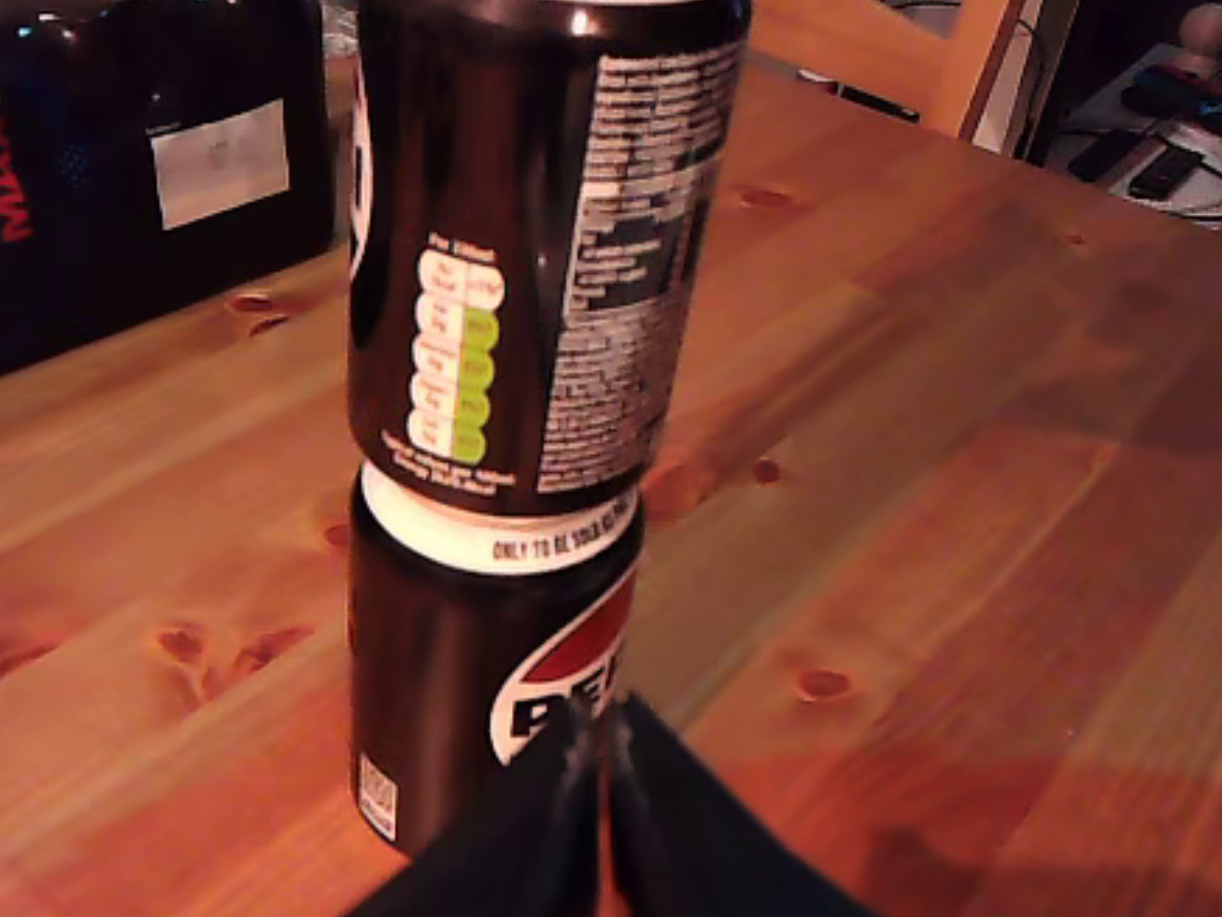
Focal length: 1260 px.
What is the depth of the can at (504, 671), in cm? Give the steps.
Actual size ≈ 5.8 cm
Edge pixels: (352, 656), (611, 683)
Apparent size = sqrt((611 - 352)^2 + (683 - 656)^2) = 260 px
Depth = focal length * actual size / apparent size = 1260 * 5.8 / 260 = 28.1 cm
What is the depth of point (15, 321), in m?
0.453
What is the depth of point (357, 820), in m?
0.325
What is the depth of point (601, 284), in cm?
20.9
